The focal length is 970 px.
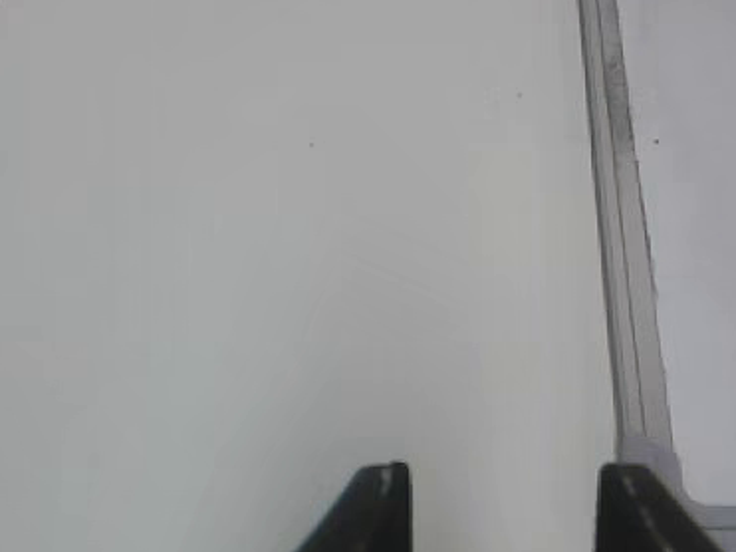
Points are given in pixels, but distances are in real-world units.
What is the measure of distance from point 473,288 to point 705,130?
14.9 cm

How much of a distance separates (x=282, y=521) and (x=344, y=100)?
0.23 metres

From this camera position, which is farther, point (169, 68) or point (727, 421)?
point (169, 68)

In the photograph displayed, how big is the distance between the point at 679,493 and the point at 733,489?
0.068 ft

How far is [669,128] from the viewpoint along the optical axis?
1.555 ft

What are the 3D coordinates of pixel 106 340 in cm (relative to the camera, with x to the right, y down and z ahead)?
(-11.1, 2.8, 43.4)

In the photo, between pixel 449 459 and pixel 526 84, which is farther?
pixel 526 84

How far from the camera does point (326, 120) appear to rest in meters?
0.51

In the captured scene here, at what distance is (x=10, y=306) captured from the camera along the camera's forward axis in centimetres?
44.9

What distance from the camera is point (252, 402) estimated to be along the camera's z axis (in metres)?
0.41

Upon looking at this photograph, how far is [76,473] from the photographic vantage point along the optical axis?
1.302 ft

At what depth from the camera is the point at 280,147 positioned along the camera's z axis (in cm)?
49.6

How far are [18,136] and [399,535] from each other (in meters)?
0.46

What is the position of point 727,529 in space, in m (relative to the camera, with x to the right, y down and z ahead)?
(0.131, 0.093, 0.347)

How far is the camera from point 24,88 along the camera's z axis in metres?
0.54

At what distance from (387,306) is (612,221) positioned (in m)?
0.11

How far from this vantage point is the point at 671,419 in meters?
0.38

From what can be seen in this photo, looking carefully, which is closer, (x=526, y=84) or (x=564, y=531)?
(x=564, y=531)

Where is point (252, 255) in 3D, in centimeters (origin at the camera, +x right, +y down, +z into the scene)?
(-5.2, -1.0, 45.5)

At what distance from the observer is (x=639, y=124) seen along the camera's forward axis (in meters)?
0.48

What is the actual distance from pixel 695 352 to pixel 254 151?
23.6cm
